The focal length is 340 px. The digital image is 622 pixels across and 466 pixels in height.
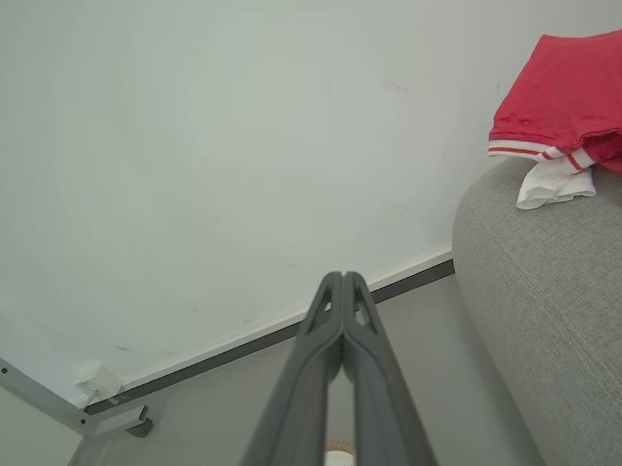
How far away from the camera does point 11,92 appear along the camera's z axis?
2.027 ft

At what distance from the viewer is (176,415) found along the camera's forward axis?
0.860 meters

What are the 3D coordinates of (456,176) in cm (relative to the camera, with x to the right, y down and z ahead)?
(28.3, -11.2, 63.3)

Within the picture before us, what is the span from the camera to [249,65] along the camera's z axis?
57.1 cm

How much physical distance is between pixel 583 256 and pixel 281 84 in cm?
50.8

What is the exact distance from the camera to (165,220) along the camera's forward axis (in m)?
0.721

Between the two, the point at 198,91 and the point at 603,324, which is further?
the point at 198,91

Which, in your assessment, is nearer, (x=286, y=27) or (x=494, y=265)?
(x=494, y=265)

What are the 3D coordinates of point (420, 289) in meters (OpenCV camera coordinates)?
(0.260, 0.135, 0.766)

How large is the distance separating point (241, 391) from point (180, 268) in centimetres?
33.5

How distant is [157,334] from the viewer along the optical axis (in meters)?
0.885

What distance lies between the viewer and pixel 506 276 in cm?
28.3

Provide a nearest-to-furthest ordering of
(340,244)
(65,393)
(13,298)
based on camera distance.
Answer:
(340,244) → (13,298) → (65,393)

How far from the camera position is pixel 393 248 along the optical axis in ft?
2.368

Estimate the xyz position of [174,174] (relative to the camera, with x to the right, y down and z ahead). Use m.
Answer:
(-0.256, -0.109, 0.671)

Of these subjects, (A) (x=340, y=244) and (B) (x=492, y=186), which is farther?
(A) (x=340, y=244)

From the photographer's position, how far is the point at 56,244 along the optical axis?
2.512 feet

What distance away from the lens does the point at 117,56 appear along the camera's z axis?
0.580 meters

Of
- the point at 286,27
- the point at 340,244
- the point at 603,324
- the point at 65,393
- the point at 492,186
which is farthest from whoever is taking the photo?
the point at 65,393

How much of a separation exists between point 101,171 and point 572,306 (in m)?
0.761

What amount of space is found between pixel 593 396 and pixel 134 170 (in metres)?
0.741

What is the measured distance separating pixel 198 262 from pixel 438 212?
21.04 inches

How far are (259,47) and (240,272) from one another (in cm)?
44.8
